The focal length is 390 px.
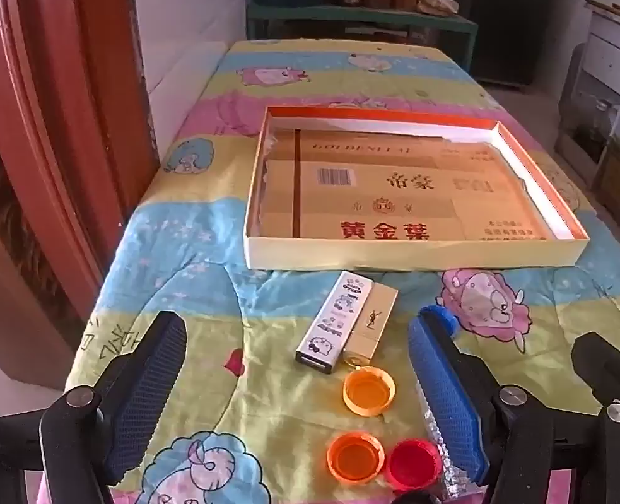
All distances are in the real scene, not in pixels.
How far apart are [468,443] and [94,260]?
0.406 meters

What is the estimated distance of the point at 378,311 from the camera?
25.4cm

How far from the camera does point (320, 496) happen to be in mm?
181

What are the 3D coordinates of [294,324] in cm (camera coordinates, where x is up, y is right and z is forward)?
(-4.9, -1.0, 26.1)

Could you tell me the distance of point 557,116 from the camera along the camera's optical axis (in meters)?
1.905

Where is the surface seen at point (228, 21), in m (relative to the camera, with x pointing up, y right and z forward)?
(0.536, -0.190, 0.782)

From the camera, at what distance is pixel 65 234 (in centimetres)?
35.4

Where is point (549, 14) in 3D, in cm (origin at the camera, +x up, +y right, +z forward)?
(150.1, 159.3, 183.8)

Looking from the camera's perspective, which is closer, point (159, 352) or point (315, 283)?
point (159, 352)

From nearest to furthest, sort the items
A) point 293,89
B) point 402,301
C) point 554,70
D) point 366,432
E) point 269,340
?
point 366,432 → point 269,340 → point 402,301 → point 293,89 → point 554,70

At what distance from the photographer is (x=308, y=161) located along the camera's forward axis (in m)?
0.395

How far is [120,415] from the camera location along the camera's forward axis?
71mm

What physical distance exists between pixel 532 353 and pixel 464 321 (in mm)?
59

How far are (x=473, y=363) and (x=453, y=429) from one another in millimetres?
19

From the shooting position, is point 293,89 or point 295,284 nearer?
point 295,284

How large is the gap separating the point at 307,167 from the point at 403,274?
0.151m

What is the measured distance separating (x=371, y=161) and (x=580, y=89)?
1.611 metres

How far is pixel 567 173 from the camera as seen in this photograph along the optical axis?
4.698 feet

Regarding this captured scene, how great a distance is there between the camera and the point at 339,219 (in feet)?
1.106

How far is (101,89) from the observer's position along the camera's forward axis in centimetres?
27.0

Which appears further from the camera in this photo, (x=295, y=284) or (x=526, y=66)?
(x=526, y=66)

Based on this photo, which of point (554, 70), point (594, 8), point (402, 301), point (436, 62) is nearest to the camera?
point (402, 301)

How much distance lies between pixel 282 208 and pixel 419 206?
0.128 meters
